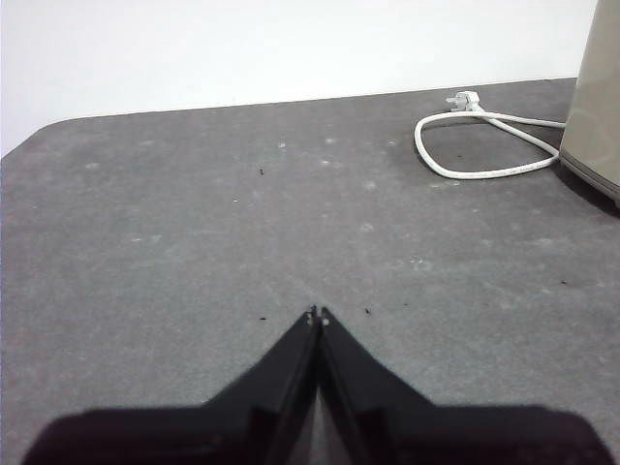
Where along the depth axis is the surface at (557, 401), counting from the camera in inches? Answer in a sentence.
The surface at (557, 401) lies at roughly 9.5 inches from the camera.
Please report the distance between the lens and the surface at (541, 156). (Unit: inches) Answer in a sentence.
The estimated depth of the surface at (541, 156) from the camera is 20.0 inches.
How far back from the lens is the surface at (294, 318) in inches? Answer in a sentence.
The surface at (294, 318) lies at roughly 12.1 inches from the camera.
